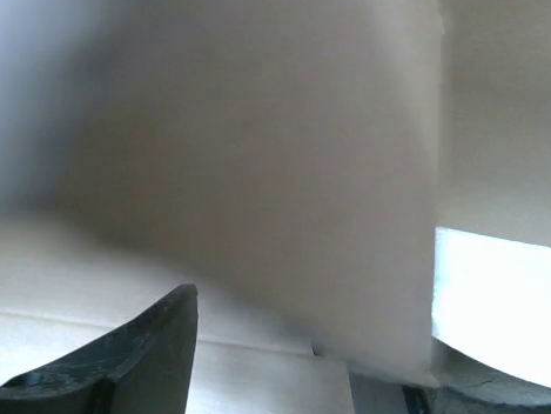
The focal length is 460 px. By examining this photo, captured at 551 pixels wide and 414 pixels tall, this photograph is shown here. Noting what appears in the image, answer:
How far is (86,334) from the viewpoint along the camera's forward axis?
217 mm

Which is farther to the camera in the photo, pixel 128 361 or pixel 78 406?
pixel 128 361

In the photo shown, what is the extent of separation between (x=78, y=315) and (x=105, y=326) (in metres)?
0.017

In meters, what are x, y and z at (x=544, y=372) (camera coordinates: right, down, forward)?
(0.099, 0.061, 0.165)

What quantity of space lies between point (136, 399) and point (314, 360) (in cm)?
11.8

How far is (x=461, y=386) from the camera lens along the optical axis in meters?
0.068

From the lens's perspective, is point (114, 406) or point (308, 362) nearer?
point (114, 406)

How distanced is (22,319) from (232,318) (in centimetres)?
11.3

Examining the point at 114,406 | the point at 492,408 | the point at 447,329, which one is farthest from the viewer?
the point at 447,329

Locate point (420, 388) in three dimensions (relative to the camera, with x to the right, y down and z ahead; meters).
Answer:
(0.022, 0.028, 0.069)

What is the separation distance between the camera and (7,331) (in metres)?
0.229

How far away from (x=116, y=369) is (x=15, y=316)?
7.39 inches

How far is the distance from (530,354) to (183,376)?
12.9cm

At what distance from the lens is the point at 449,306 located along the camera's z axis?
7.10 inches

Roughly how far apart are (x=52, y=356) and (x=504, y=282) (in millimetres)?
206

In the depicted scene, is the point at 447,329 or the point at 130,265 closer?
the point at 447,329

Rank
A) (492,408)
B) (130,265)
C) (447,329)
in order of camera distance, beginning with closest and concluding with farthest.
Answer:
(492,408)
(447,329)
(130,265)

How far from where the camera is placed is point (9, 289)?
0.236 meters

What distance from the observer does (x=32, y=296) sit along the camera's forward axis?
0.231 m

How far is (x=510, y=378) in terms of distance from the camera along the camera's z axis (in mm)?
74

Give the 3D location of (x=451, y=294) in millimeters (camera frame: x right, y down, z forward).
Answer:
(70, 35, 182)

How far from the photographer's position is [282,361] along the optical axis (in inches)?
7.46

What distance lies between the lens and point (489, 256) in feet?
0.598
